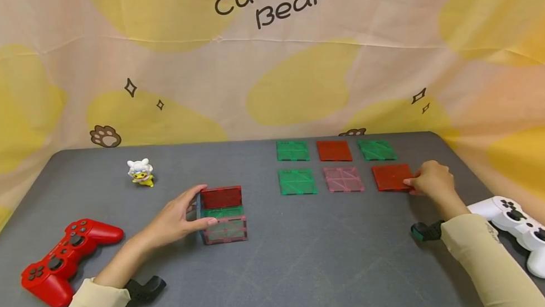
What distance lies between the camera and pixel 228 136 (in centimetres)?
69.1

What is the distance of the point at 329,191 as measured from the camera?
0.58m

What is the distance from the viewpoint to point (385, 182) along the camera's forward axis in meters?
0.60

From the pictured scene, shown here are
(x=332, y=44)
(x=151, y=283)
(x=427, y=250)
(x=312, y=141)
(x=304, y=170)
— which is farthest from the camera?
(x=312, y=141)

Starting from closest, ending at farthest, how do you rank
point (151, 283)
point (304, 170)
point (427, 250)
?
point (151, 283) → point (427, 250) → point (304, 170)

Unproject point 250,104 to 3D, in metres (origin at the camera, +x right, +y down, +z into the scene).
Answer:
(-0.052, -0.127, 0.628)

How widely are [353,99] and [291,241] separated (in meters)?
0.39

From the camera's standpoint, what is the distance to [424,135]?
29.08 inches

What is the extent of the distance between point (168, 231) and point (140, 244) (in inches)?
1.69

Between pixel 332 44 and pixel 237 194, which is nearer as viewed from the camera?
pixel 237 194

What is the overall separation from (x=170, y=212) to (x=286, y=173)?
29.6 centimetres

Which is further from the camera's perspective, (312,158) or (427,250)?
(312,158)

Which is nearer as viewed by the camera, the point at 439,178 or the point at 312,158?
the point at 439,178

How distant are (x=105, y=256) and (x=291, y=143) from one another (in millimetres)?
495

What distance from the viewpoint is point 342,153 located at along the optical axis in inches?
26.43

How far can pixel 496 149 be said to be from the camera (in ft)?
2.00

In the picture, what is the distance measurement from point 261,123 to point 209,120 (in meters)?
0.13

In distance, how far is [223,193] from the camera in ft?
1.60

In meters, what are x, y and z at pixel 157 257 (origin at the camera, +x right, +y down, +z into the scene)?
(-0.203, 0.203, 0.435)

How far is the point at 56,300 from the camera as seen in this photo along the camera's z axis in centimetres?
36.0

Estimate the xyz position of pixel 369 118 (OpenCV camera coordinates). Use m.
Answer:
(0.239, -0.094, 0.691)

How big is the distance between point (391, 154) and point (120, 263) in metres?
0.62

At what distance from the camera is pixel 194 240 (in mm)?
468
